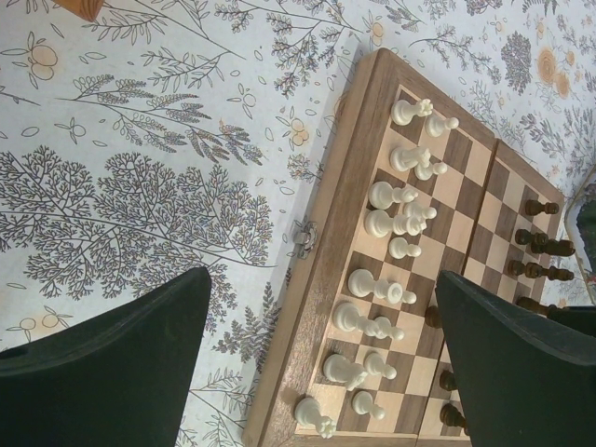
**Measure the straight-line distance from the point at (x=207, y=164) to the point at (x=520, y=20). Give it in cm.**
approximately 36.9 centimeters

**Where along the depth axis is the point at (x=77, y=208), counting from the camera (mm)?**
approximately 213 millimeters

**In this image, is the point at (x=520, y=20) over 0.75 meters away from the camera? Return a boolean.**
false

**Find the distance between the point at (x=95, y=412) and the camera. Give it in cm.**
approximately 7.9 centimeters

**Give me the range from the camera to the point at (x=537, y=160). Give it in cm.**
approximately 42.9 centimeters

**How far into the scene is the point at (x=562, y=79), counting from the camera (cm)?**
approximately 44.7 centimeters

